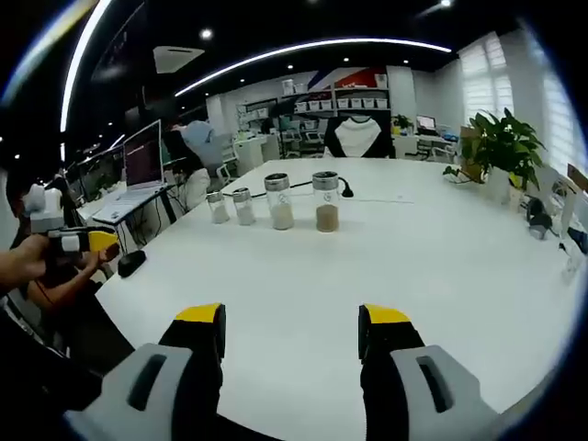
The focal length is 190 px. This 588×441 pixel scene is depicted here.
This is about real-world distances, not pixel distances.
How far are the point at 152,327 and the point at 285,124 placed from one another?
150.44 inches

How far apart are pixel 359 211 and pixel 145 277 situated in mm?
551

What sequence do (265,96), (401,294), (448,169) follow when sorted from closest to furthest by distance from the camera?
(401,294) < (448,169) < (265,96)

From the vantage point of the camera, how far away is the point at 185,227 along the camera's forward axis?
53.1 cm

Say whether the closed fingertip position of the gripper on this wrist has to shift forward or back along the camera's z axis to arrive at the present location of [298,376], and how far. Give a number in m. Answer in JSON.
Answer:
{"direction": "forward", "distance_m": 0.037}

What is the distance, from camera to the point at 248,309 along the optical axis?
26.3 centimetres

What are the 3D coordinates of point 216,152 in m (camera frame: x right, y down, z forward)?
(-0.988, -0.899, 2.302)

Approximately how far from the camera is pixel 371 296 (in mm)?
251

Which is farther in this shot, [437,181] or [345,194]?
[437,181]

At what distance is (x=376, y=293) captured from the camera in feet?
0.835

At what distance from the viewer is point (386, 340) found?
0.199 ft

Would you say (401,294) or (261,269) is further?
(261,269)

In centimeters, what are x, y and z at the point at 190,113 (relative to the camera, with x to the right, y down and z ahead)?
(-322.0, -341.8, 488.9)

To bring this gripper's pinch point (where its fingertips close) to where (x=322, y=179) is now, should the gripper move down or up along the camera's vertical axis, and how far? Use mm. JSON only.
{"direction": "up", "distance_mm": 135}

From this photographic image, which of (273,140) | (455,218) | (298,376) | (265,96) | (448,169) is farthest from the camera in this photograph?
(265,96)

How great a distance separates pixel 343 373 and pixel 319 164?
929 millimetres

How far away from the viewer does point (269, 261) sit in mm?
357

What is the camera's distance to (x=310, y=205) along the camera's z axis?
54.9 centimetres

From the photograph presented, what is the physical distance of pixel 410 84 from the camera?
3.163m

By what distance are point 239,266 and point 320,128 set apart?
447.2 centimetres

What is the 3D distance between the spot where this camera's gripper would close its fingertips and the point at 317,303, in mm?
149

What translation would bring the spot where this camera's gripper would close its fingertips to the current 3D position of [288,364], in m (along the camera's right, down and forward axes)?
(-0.014, 0.113, 0.053)

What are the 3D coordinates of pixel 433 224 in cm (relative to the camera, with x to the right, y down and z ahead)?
(34.2, 1.0, 37.6)

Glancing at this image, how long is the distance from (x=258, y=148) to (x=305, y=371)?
12.103ft

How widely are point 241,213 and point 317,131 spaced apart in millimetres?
4274

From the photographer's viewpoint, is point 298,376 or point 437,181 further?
point 437,181

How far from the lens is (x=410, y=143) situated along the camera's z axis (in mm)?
3309
